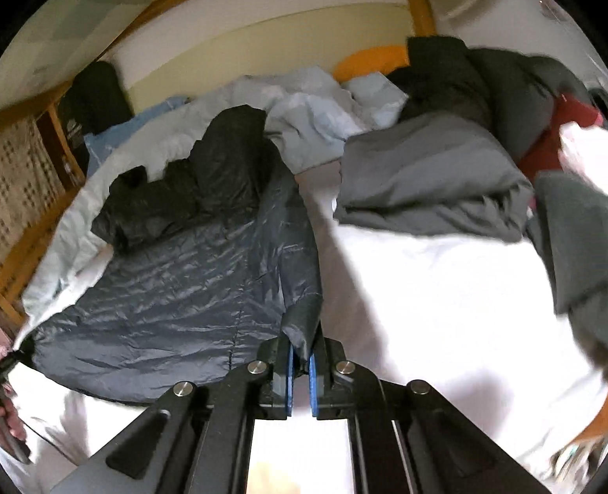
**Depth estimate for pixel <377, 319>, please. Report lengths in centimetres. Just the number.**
22.4

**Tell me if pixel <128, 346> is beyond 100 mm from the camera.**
Yes.

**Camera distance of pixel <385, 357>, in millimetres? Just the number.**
191

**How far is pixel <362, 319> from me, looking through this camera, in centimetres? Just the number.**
22.9

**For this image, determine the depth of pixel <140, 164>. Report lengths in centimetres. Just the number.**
68.8

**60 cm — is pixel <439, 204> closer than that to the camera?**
Yes.

